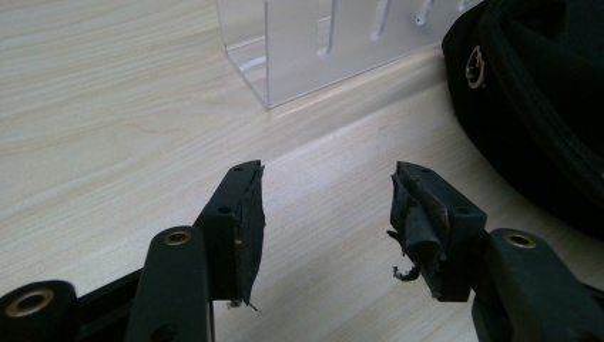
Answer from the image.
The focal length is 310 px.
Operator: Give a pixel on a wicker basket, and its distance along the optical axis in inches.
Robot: I don't see any wicker basket in this image.
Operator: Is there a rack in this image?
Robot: yes
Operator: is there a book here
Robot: no
